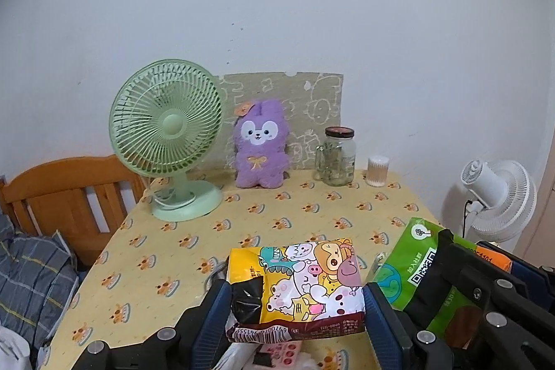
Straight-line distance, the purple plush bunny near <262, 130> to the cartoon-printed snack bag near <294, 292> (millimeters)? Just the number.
533

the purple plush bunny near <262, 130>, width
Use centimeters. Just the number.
12.3

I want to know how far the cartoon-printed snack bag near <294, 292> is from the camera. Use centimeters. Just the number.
12.0

